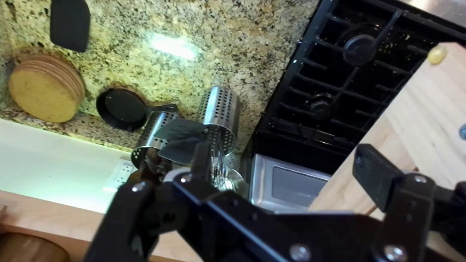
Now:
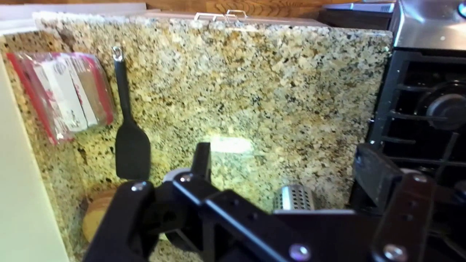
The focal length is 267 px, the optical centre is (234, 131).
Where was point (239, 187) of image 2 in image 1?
[174, 79]
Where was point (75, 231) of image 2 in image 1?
[1, 89]
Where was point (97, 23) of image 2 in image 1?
out of view
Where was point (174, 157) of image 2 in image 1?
[114, 35]
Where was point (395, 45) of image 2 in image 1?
out of view
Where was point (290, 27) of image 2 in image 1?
out of view
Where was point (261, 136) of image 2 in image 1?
[202, 34]
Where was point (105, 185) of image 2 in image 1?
[36, 49]
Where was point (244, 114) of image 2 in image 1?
[190, 7]
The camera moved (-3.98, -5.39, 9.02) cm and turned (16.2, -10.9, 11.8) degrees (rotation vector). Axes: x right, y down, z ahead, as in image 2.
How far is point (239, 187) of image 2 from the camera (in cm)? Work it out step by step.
Same point in image 1: (174, 79)
Lens distortion: small
Corrected for the turn = (174, 79) rotated by (-16.2, 10.9, -11.8) degrees = (225, 163)
Parallax in y = 163 - 187 = -24 px
Pixels from centre = 163 - 131 = 32 px
Depth = (focal length * move down - pixels from centre * move ahead) / parallax = (267 * (-5.39) - 32 * 9.02) / (-24) = (-1439.13 - 288.64) / (-24) = -1727.77 / (-24) = 72.0 cm
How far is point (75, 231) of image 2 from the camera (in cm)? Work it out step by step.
Same point in image 1: (1, 89)
Lens distortion: small
Corrected for the turn = (1, 89) rotated by (-16.2, 10.9, -11.8) degrees = (79, 204)
Parallax in y = 204 - 231 = -27 px
Pixels from centre = 204 - 131 = 73 px
Depth = (focal length * move down - pixels from centre * move ahead) / parallax = (267 * (-5.39) - 73 * 9.02) / (-27) = (-1439.13 - 658.46) / (-27) = -2097.59 / (-27) = 77.7 cm
